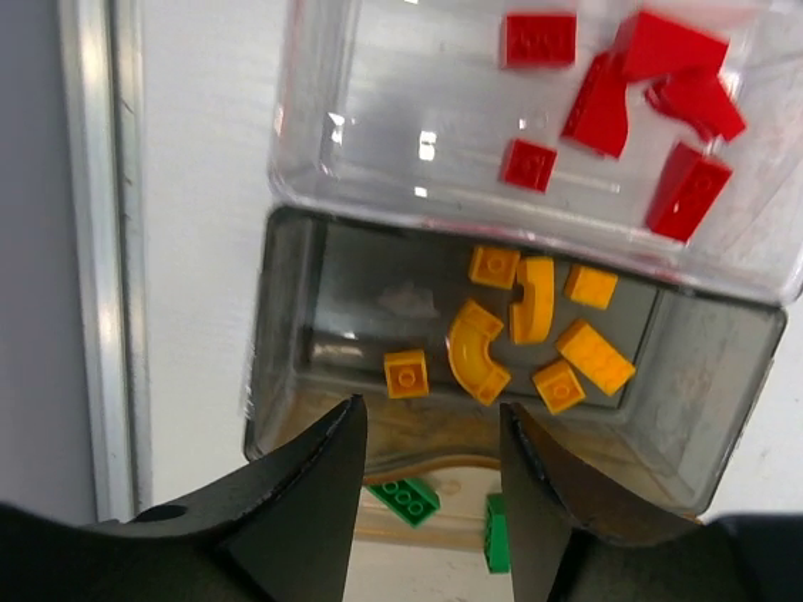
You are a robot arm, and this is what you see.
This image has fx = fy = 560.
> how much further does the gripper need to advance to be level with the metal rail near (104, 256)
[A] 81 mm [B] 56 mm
A
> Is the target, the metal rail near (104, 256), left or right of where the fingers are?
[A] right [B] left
B
